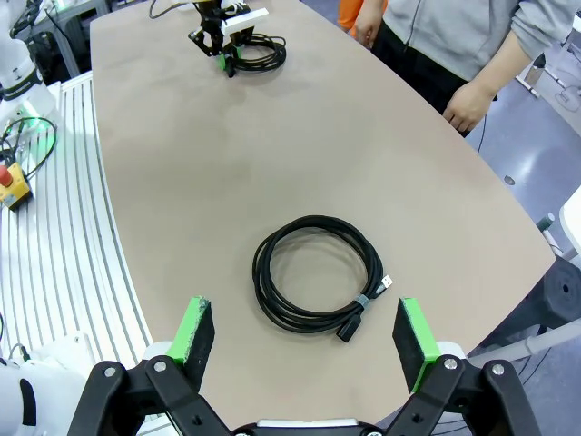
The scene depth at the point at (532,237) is 45 cm.
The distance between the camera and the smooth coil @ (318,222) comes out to 42 cm.
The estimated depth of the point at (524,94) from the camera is 228 cm.
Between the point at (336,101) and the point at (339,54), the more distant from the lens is the point at (339,54).
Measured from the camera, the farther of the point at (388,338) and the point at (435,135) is the point at (435,135).
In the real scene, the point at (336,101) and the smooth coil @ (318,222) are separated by 27 cm, point to point.
